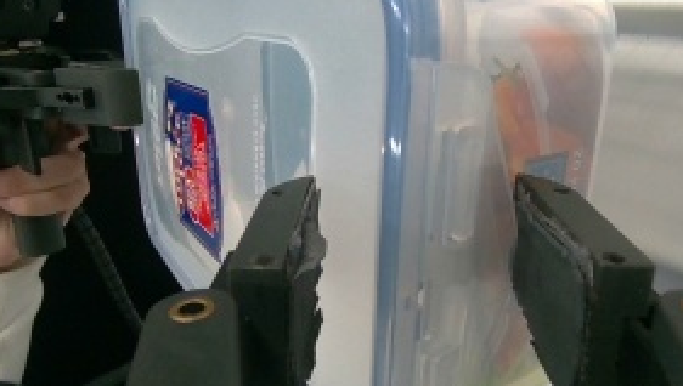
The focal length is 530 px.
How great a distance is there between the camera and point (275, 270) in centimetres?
7.2

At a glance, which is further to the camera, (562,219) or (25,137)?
(25,137)

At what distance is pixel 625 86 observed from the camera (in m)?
0.36

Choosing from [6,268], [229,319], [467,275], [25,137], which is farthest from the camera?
[6,268]

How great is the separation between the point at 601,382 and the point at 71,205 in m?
0.30

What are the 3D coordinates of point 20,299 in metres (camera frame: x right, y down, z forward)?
(-0.201, 0.067, 0.342)

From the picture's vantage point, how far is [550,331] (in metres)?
0.08

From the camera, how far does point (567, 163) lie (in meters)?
0.12

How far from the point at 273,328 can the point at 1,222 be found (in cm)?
29.6

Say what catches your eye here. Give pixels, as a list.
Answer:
- box (343, 117)

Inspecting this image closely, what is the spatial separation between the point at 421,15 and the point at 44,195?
27.4 cm

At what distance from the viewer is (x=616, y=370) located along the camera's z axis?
0.07 metres

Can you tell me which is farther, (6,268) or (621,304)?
(6,268)

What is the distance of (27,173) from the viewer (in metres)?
0.27

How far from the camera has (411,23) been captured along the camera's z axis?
0.262 ft

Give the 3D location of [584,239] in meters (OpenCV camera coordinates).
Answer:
(0.035, 0.007, 0.074)

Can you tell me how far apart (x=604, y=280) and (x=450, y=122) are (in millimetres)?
34

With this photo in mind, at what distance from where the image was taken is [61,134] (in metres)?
0.29
